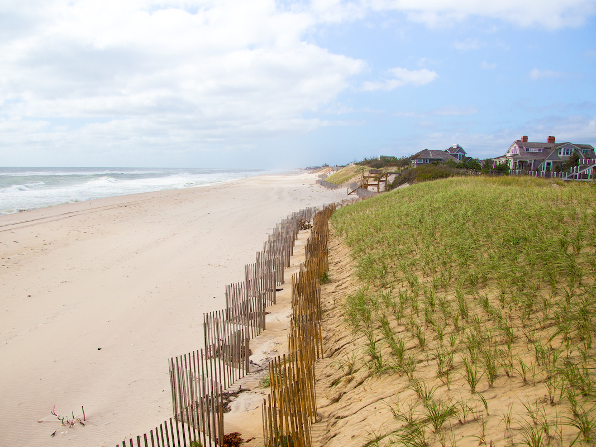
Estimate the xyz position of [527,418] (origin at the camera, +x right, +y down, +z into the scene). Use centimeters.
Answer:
(157, 134, 245)

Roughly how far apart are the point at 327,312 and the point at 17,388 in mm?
4526

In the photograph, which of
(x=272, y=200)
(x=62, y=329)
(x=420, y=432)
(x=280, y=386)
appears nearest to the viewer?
(x=420, y=432)

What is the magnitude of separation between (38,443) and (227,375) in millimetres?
2107

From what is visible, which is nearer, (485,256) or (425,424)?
(425,424)

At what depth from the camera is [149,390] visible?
15.1 feet

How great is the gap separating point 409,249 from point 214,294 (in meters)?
4.26

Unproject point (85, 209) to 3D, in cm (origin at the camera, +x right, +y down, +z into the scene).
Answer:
(-1299, -83, 2152)

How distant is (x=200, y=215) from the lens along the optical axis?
62.5 ft

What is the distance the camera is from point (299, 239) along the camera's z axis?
13.3 metres

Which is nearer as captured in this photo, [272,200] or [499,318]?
[499,318]

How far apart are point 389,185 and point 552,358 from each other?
26175 millimetres

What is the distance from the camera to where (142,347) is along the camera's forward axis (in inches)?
224

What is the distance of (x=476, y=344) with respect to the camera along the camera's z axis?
11.0 feet

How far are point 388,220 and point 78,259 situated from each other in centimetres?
945

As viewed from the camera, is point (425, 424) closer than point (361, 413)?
Yes

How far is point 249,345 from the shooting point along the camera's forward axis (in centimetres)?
549

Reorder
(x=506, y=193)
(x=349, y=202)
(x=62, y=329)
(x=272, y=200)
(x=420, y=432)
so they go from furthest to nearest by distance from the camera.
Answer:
(x=272, y=200), (x=349, y=202), (x=506, y=193), (x=62, y=329), (x=420, y=432)

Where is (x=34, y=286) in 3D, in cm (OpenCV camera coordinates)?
(-646, 156, 864)

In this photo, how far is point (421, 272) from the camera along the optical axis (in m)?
5.63

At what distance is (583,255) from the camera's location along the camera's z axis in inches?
172

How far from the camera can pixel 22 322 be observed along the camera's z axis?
6.76 metres

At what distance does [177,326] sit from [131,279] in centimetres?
344
